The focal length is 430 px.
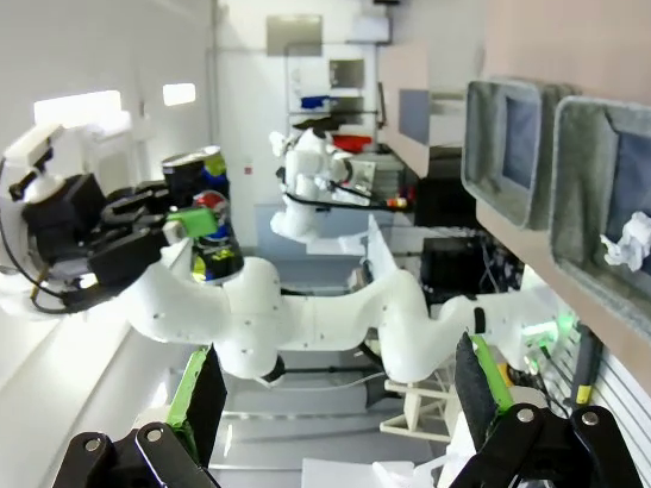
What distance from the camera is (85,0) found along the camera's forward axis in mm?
2265

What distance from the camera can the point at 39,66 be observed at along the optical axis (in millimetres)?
1881

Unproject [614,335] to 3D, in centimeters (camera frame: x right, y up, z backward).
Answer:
(38.4, -12.1, -48.3)

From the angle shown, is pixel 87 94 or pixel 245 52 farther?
pixel 245 52

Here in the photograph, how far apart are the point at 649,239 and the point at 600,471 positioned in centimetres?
43.9

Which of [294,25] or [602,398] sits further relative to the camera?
[294,25]

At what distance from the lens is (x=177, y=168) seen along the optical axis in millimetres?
335

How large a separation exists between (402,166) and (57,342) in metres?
2.110

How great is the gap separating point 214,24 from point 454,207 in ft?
17.619

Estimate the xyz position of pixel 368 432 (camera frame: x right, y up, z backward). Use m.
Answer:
(0.373, -1.616, -3.511)

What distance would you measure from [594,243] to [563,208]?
0.221ft

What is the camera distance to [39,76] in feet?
6.228

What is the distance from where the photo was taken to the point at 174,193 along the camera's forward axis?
1.157 feet

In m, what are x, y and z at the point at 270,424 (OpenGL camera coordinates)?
(-0.468, -1.566, -3.567)

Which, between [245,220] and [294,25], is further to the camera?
[245,220]

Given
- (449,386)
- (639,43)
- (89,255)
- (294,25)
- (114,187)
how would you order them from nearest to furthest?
1. (89,255)
2. (639,43)
3. (449,386)
4. (114,187)
5. (294,25)

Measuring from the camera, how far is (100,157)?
8.353 ft

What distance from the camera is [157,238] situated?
0.321 metres

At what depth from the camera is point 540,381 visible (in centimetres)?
81.3

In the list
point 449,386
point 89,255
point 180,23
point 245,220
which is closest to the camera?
point 89,255

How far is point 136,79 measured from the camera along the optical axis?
3254 mm

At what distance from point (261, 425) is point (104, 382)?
59.20 inches

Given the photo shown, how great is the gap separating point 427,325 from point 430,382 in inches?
72.08
